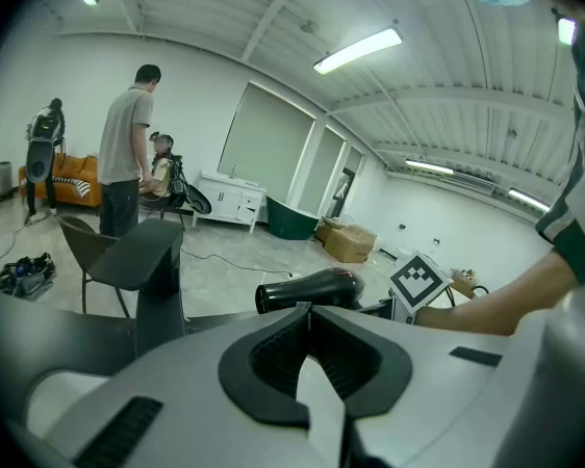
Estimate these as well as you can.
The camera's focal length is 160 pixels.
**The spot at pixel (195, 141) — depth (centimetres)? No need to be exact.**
212

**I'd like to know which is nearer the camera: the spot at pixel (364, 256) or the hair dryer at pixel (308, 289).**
hair dryer at pixel (308, 289)

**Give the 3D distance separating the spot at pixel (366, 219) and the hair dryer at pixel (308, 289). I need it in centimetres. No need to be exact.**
532

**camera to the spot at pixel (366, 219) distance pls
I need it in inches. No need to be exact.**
193

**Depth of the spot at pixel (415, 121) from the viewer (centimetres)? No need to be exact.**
190

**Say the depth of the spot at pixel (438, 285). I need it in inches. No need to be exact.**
5

